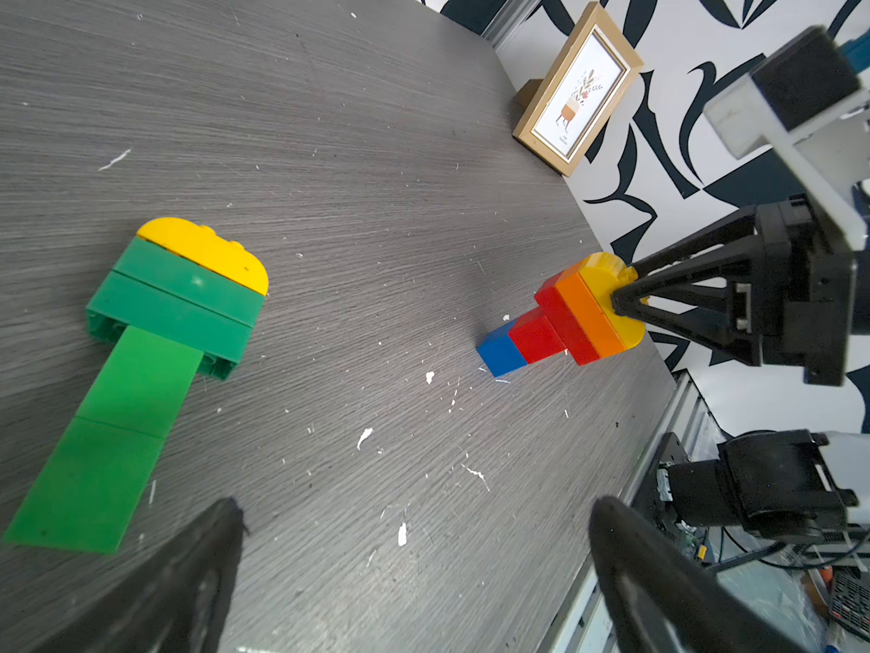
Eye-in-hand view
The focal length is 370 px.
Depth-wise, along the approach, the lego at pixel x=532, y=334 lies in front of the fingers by 20 cm.
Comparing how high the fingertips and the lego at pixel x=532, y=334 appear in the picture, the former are lower.
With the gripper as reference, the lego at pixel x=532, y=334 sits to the right.
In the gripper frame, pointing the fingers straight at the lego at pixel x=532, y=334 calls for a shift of 10 cm to the right and 6 cm down.
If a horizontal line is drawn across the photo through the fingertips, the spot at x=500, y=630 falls below it.
